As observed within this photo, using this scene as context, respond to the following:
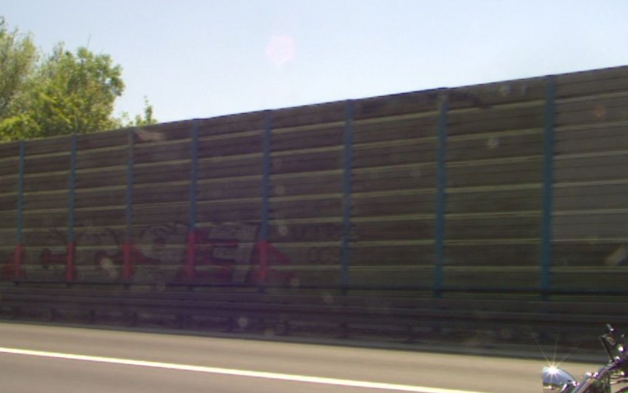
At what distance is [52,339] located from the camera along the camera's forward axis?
13488mm

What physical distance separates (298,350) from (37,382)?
5.16 metres

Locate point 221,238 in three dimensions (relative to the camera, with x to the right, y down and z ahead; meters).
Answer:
(-2.22, 0.97, 17.34)

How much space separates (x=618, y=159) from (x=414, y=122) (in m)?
3.85

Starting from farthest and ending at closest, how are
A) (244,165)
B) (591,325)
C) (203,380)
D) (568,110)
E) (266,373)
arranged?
(244,165) > (568,110) > (591,325) > (266,373) > (203,380)

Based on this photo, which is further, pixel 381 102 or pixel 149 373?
pixel 381 102

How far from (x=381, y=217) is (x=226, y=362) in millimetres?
5942

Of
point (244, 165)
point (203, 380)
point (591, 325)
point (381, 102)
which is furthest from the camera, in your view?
point (244, 165)

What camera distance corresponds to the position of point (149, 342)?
13.4 m

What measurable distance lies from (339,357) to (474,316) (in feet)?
9.33

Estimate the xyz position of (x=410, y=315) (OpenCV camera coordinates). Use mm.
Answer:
(1758, 2134, 13775)

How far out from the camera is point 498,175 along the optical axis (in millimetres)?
14863

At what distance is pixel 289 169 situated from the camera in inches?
661

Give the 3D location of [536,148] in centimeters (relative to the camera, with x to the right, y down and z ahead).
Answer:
(416, -85, 1466)

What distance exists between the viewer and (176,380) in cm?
908

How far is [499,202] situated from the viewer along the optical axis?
582 inches

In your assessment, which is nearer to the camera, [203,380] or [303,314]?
[203,380]

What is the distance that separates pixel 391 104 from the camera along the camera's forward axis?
16.0m

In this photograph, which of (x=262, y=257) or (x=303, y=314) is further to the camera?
(x=262, y=257)

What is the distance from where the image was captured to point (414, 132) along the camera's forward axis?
1567 centimetres

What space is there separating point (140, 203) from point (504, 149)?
8902mm

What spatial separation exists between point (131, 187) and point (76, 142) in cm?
236

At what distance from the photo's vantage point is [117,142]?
747 inches
